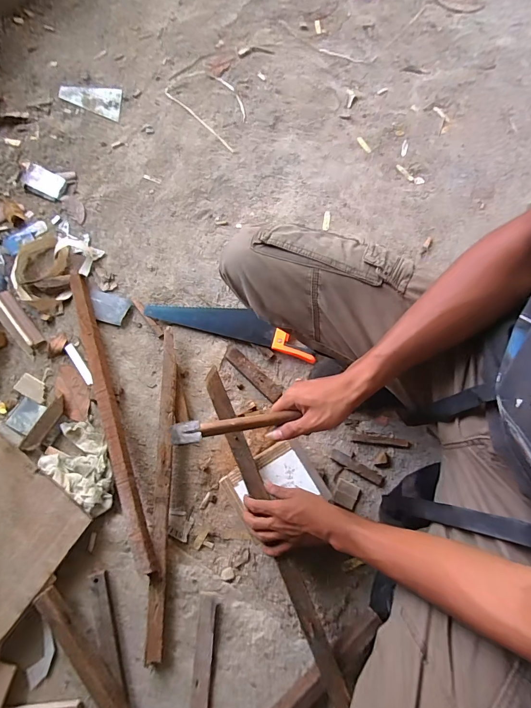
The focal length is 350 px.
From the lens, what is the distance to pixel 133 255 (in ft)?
2.720

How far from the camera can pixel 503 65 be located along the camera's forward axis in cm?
106.6

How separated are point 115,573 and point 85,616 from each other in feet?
0.245

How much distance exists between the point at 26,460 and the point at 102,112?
952 millimetres

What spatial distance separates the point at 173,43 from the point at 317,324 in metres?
1.103

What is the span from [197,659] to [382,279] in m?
0.673

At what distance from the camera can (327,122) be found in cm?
99.4

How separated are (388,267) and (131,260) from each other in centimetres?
61.7

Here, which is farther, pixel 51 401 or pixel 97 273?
pixel 97 273

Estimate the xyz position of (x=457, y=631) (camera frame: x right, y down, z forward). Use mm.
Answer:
(207, 306, 409)

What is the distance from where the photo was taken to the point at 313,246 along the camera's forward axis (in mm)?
485

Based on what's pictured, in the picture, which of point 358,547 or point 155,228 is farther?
point 155,228

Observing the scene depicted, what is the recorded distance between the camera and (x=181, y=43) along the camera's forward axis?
1027 mm

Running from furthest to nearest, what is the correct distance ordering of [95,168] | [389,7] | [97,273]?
1. [389,7]
2. [95,168]
3. [97,273]

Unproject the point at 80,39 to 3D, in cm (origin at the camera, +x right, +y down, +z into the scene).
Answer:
(-57.3, -96.5, 100.6)

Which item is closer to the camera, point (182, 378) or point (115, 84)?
point (182, 378)

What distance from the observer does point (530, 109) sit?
103.6 cm

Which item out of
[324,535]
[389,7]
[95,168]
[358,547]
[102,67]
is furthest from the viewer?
[389,7]

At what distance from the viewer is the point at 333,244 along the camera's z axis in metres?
0.495

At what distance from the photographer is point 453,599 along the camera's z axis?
36.4 cm

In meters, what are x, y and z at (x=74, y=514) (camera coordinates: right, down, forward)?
(-0.342, 0.283, 0.585)

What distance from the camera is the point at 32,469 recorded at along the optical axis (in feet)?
1.995

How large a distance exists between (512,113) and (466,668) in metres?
1.271
